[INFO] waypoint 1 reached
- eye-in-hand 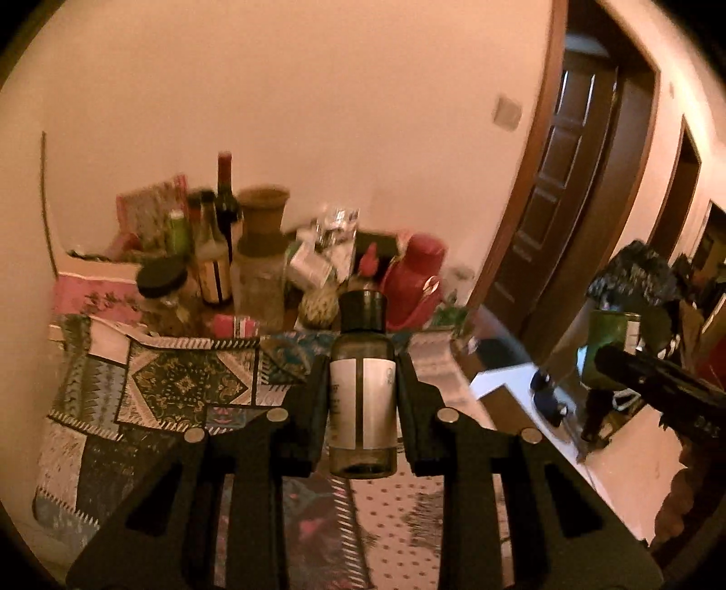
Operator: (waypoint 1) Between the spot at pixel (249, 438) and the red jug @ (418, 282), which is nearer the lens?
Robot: the spot at pixel (249, 438)
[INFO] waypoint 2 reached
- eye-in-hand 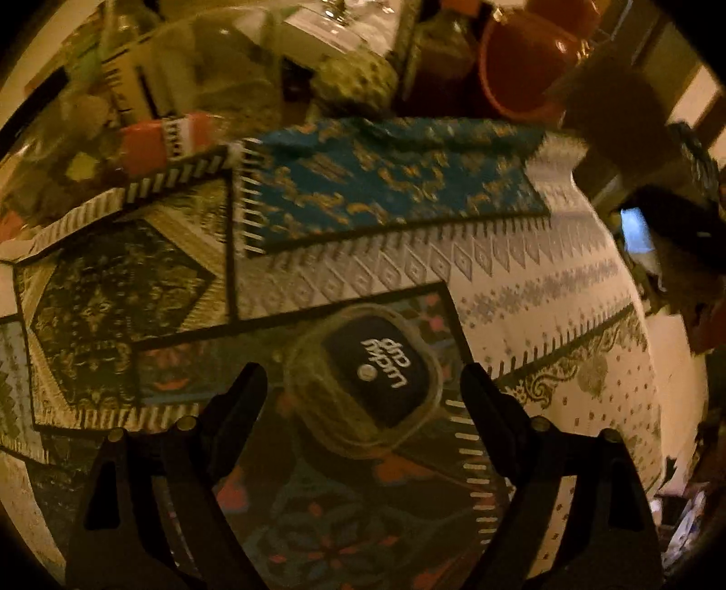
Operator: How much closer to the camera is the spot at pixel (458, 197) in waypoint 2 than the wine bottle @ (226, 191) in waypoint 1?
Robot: 9 inches
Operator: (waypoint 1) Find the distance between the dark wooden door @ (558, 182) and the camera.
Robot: around 47 inches
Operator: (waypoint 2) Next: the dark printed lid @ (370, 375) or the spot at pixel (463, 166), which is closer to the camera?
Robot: the dark printed lid @ (370, 375)
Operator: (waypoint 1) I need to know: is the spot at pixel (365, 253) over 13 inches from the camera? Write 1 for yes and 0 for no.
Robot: 1
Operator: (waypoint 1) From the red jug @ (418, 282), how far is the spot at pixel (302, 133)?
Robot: around 16 inches
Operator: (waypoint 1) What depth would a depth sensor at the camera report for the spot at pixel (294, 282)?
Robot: around 20 inches
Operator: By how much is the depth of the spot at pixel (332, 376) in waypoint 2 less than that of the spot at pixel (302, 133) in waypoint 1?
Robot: 16 inches
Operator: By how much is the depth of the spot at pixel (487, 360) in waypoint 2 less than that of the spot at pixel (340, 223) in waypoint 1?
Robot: 20 inches
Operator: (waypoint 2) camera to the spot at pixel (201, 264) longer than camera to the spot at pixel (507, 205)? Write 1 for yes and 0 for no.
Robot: 0
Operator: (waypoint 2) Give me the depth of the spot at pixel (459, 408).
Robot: around 5 inches
